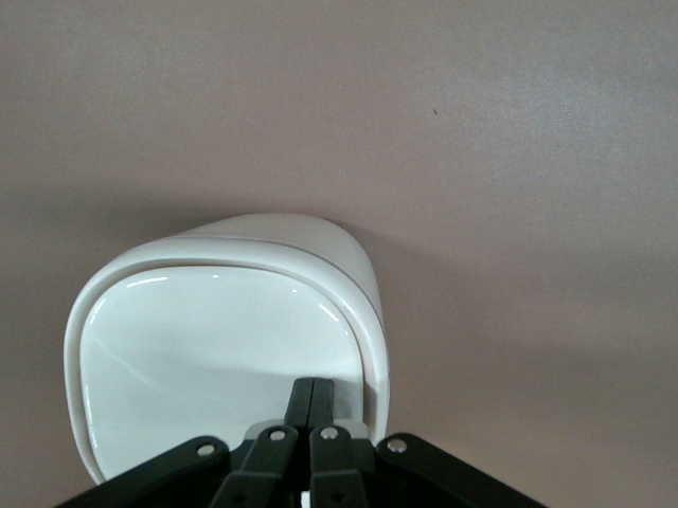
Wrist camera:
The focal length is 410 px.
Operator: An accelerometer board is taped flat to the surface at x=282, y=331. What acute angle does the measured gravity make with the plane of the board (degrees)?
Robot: 88 deg.
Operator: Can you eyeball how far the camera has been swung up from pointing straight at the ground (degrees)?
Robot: 14 deg.
